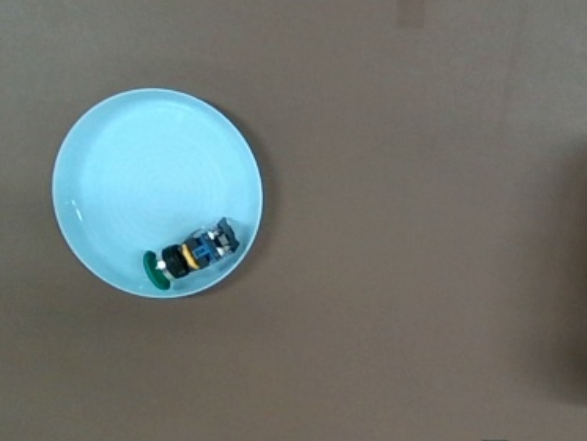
Q: How far back from the lens is the surface at 178,309? No need to be exact. Spell it out.
A: Five hundred eighty-one millimetres.
Q: the depth at the surface at 416,180? No need to be exact. Spell it out.
A: Five hundred forty millimetres.
Q: Let me know the depth of the surface at 120,355. No need to be exact. Spell it out.
A: Five hundred ninety-four millimetres.
Q: Work out how far the surface at 222,85 is from the camera's viewpoint. No need to be exact. Spell it out.
A: Five hundred forty-three millimetres.
Q: Estimate the camera's range to the surface at 8,200. No need to be exact. Spell it out.
A: Five hundred seventy-nine millimetres.
Q: depth of the surface at 115,410
No need to be exact. Spell it out.
A: Six hundred four millimetres.
Q: depth of the surface at 384,254
No need to be exact. Spell it out.
A: Five hundred fifty-four millimetres.
Q: What's the length of the vector from the surface at 115,410 to the surface at 222,85? No need to be exact. Spell it out.
A: Three hundred twenty-seven millimetres.
